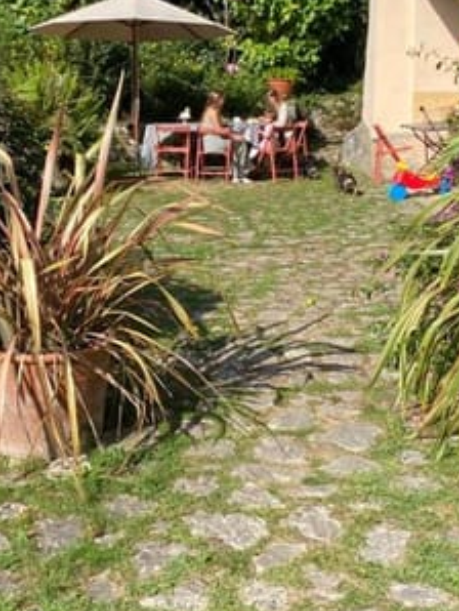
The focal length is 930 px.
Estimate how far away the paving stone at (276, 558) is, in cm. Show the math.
Endpoints: (252, 564), (307, 545)
True span ≈ 16.4 cm
Apparent span = √((307 − 252)² + (564 − 545)²) = 58 px
Depth = focal length × true span / apparent span = 930 × 16.4 / 58 = 263.0 cm
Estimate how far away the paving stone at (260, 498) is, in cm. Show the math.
Endpoints: (233, 490), (282, 508)
True span ≈ 16.8 cm
Apparent span = √((282 − 233)² + (508 − 490)²) = 52 px
Depth = focal length × true span / apparent span = 930 × 16.8 / 52 = 300.5 cm
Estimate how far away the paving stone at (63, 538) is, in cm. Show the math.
Endpoints: (34, 535), (85, 535)
True span ≈ 14.8 cm
Apparent span = 85 − 34 = 51 px
Depth = focal length × true span / apparent span = 930 × 14.8 / 51 = 269.9 cm
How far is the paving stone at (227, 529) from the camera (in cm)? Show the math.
Endpoints: (189, 531), (268, 532)
True span ≈ 23.4 cm
Apparent span = √((268 − 189)² + (532 − 531)²) = 79 px
Depth = focal length × true span / apparent span = 930 × 23.4 / 79 = 275.5 cm
